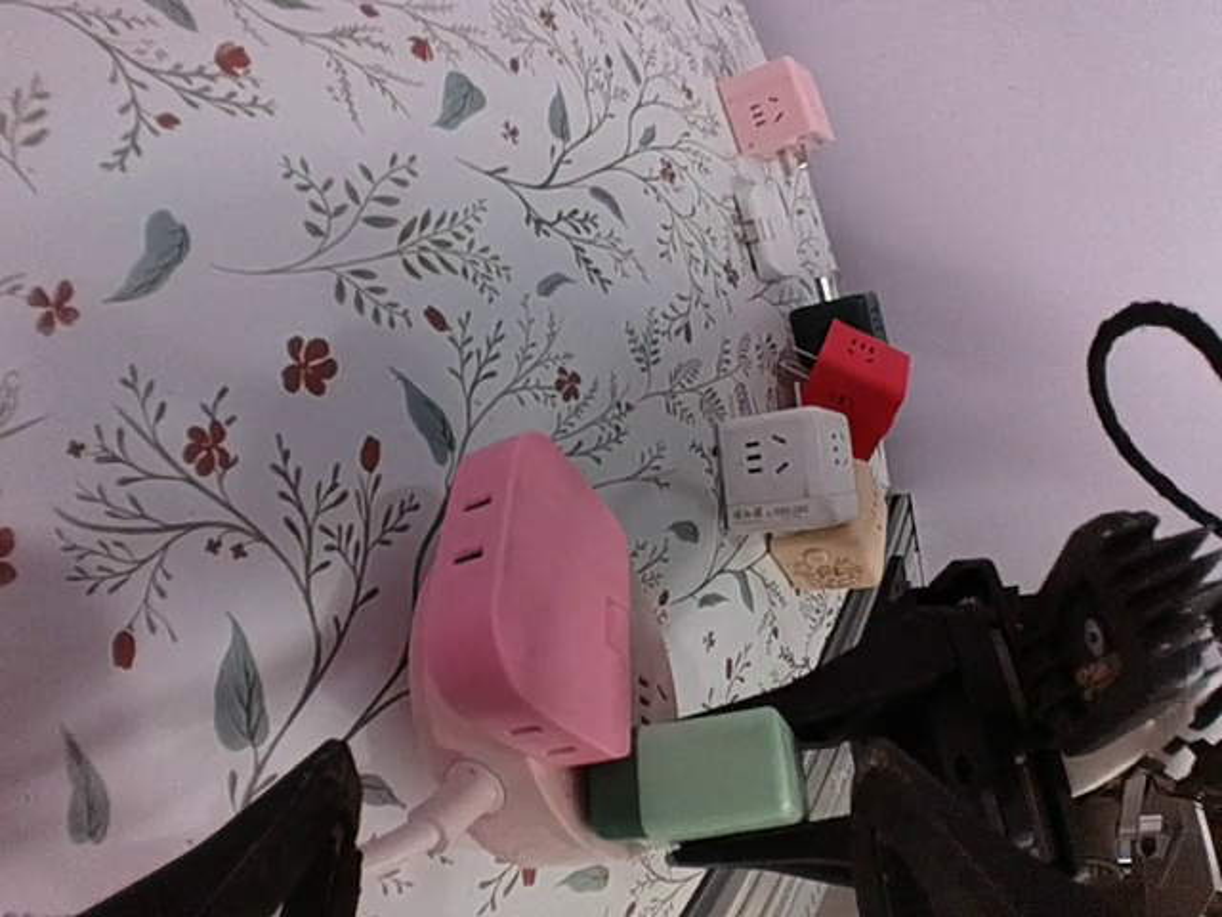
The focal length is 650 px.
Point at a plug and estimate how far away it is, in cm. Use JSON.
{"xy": [787, 459], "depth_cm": 29.9}
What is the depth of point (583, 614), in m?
0.131
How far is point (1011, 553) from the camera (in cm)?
65.8
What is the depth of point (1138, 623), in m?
0.079
